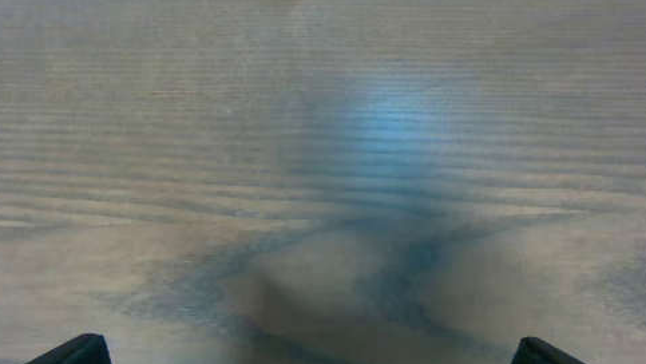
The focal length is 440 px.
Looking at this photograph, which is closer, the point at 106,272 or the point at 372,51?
the point at 106,272

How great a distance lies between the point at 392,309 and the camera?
0.635 ft

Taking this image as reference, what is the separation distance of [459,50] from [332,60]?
0.246 feet

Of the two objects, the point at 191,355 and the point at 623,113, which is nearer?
the point at 191,355

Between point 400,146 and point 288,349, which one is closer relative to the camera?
point 288,349

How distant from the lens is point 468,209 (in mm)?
216

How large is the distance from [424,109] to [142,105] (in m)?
0.158

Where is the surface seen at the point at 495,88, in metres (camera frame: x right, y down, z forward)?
(0.096, -0.052, 0.249)

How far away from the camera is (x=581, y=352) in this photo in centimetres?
18.6

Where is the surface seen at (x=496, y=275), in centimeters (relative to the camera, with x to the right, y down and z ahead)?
(8.0, 4.3, 20.1)

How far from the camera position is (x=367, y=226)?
0.694 feet

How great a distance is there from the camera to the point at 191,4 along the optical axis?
0.919ft

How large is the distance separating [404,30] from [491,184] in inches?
4.32

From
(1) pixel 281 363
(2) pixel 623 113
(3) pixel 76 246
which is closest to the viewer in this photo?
(1) pixel 281 363

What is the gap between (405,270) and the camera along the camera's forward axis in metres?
0.202

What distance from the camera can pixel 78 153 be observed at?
0.757 feet

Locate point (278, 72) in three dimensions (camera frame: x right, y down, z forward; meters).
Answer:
(-0.026, -0.063, 0.254)

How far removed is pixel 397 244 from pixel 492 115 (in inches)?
3.64

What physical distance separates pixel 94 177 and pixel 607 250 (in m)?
0.257

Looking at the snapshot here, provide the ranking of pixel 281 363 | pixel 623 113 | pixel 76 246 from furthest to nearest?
pixel 623 113 → pixel 76 246 → pixel 281 363

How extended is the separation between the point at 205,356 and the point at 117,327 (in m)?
0.044

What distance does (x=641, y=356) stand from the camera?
7.28 inches

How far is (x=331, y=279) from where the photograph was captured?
0.200m
